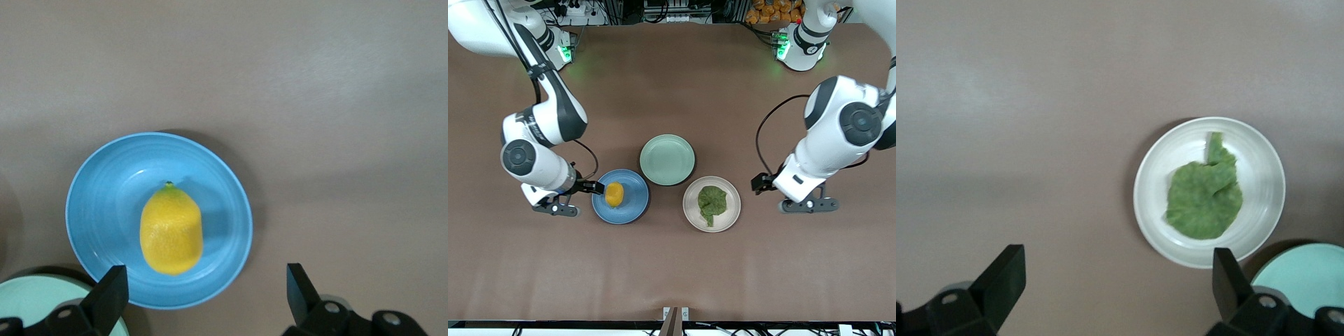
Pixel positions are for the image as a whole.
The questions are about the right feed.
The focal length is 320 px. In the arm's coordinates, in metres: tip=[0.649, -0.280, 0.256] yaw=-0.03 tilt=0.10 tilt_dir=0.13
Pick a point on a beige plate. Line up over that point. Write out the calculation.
Beige plate: at (1261, 163)
Where the gripper would land: (1112, 175)
Offset right in the image ≈ 0.195 m
Offset up in the image ≈ 0.011 m
Image right, in the arm's axes = (cos(yaw), sin(yaw)) = (cos(-0.03), sin(-0.03)) = (1.000, -0.030)
Image up, in the arm's axes = (-sin(yaw), cos(yaw)) = (0.030, 1.000)
Move = offset right × image right + offset up × image up = 0.195 × (1.000, -0.030) + 0.011 × (0.030, 1.000) = (0.195, 0.005) m
Target = tip + move = (0.649, -0.280) + (0.195, 0.005) = (0.844, -0.275) m
Length of the move = √(0.195² + 0.005²) = 0.195 m
Lined up to begin with (within 0.02 m)? 0.195 ≥ 0.02, so no
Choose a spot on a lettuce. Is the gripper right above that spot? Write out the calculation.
Lettuce: at (1204, 196)
Where the gripper would land: (1112, 175)
Offset right in the image ≈ 0.119 m
Offset up in the image ≈ -0.030 m
Image right, in the arm's axes = (cos(yaw), sin(yaw)) = (cos(-0.03), sin(-0.03)) = (1.000, -0.030)
Image up, in the arm's axes = (-sin(yaw), cos(yaw)) = (0.030, 1.000)
Move = offset right × image right + offset up × image up = 0.119 × (1.000, -0.030) + (-0.030) × (0.030, 1.000) = (0.118, -0.034) m
Target = tip + move = (0.649, -0.280) + (0.118, -0.034) = (0.767, -0.314) m
Length of the move = √(0.118² + (-0.034)²) = 0.123 m
Lined up (within 0.02 m)? 0.123 ≥ 0.02, so no
